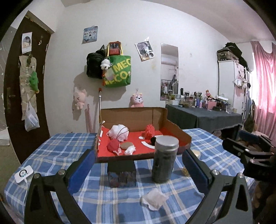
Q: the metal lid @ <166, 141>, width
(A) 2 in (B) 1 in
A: A
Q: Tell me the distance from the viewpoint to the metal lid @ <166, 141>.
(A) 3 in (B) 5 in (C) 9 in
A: C
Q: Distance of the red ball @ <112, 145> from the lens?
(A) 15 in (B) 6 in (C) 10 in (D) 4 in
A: A
